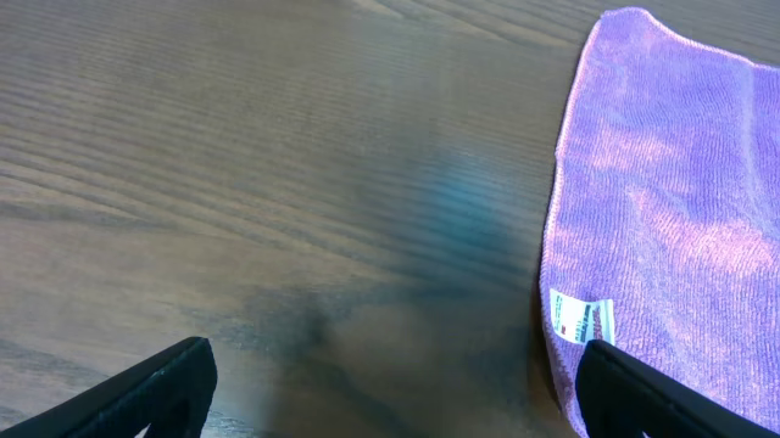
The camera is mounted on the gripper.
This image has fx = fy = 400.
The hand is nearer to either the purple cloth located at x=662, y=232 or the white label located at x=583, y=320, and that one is the white label.
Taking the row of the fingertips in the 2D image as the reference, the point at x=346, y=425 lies below it.
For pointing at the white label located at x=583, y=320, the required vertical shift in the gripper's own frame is down.
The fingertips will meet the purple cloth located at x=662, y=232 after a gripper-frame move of 5.8 inches to the right, 1.1 inches down and 4.7 inches forward.
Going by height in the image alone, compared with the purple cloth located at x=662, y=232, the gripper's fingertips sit lower.
